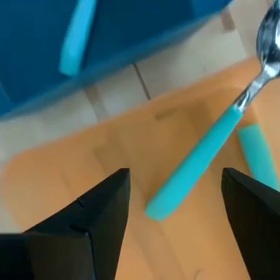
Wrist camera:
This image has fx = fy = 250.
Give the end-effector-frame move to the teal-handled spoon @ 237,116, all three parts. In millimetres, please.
38 to the right, then 14 up, then 56 forward
